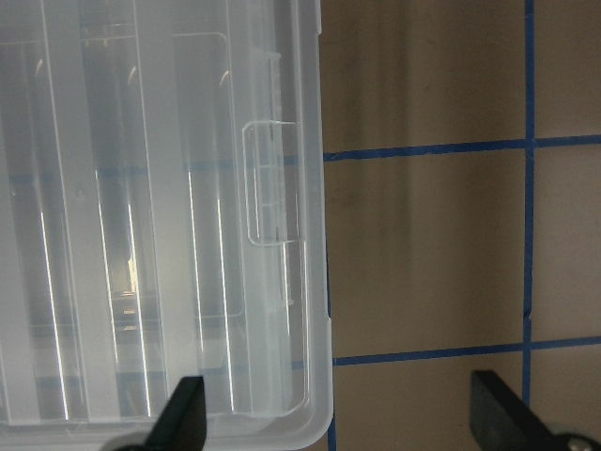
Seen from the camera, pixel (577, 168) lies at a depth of 49.0 cm.
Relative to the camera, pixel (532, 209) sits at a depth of 49.5 cm.
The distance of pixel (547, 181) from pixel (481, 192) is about 7.7 cm.
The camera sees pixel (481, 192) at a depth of 49.1 cm.
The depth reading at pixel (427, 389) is 52.1 cm.
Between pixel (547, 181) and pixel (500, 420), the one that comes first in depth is pixel (500, 420).
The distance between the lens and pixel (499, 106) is 47.8 cm.
